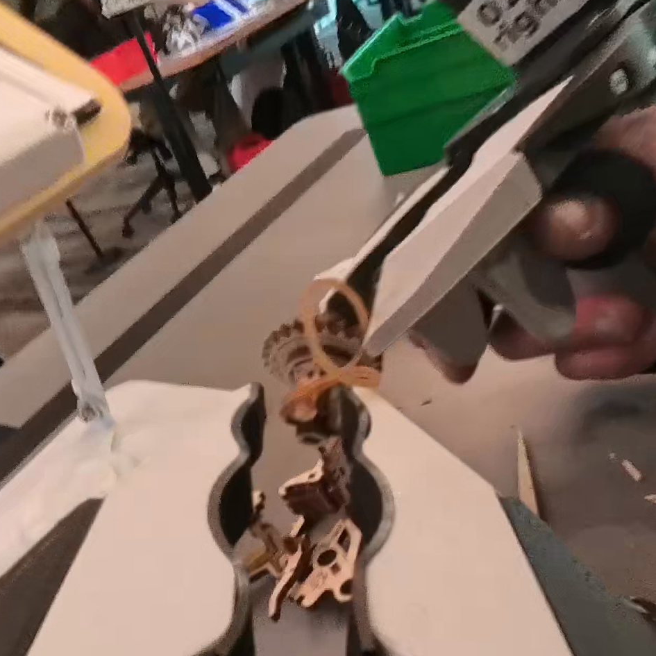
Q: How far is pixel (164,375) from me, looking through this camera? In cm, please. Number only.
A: 42.6
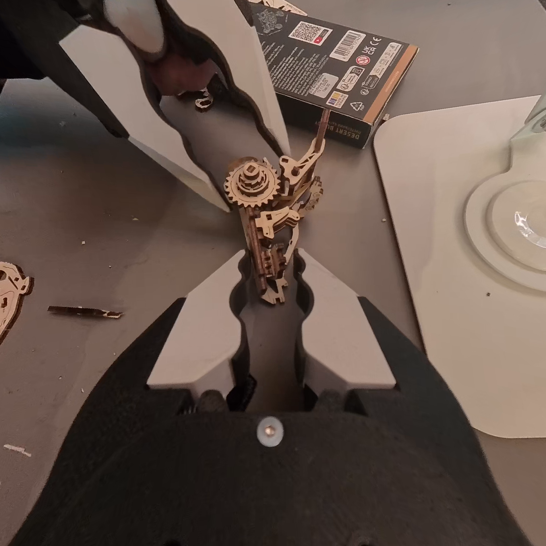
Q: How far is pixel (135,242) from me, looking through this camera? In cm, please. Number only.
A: 18.4
